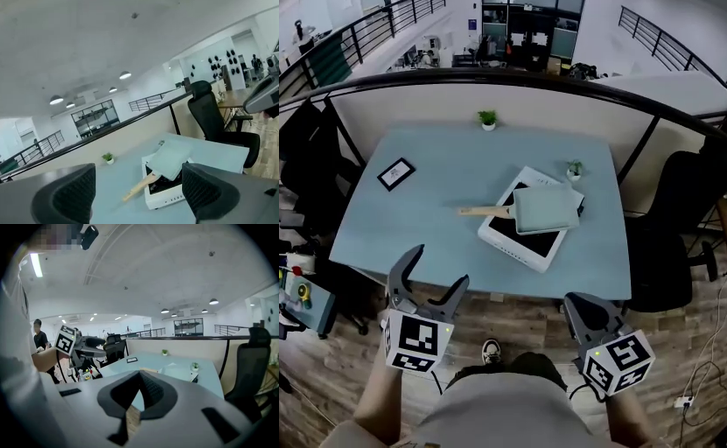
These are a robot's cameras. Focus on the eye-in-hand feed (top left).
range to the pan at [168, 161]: 46 cm
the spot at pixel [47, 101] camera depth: 438 cm
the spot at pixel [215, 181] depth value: 4 cm
